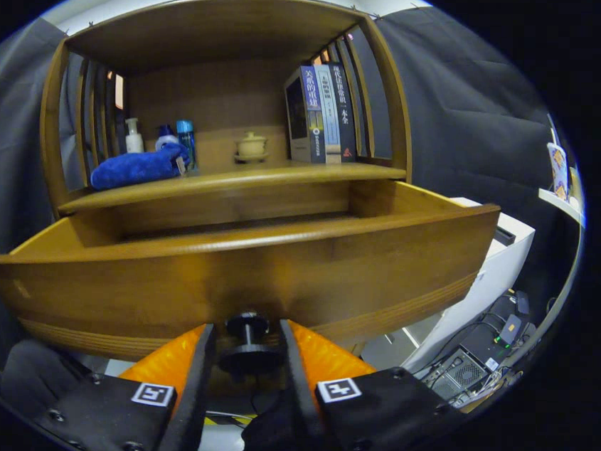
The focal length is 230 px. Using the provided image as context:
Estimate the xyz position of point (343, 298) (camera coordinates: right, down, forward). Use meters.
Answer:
(0.032, 0.057, 0.155)

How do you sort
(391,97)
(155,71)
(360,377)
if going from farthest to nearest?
(155,71), (391,97), (360,377)

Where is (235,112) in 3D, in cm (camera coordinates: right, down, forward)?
(-16.0, -36.2, 55.4)

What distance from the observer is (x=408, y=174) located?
0.351 meters

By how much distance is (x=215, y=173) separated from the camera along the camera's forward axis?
1.181 ft

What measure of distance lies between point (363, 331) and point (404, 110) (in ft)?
1.196

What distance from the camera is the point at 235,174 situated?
31.3 cm

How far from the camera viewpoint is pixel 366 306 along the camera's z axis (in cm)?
16.8

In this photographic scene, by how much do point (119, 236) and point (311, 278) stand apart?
1.351 feet

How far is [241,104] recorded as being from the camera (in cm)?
55.1

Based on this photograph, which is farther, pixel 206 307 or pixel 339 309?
pixel 339 309

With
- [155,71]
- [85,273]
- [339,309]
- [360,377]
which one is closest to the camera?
[360,377]

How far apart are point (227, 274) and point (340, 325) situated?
10.4 cm

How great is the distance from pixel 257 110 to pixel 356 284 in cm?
60.4

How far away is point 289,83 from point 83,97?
0.470 m

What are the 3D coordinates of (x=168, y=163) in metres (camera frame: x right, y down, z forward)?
(-0.217, -0.124, 0.336)

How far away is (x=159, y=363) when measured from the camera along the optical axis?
0.073m

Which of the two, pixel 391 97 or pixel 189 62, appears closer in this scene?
pixel 391 97

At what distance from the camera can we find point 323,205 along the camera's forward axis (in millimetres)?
470

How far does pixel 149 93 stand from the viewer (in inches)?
17.76

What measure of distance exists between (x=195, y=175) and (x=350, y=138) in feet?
1.065

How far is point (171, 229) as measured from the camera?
392 mm

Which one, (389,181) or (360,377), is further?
(389,181)
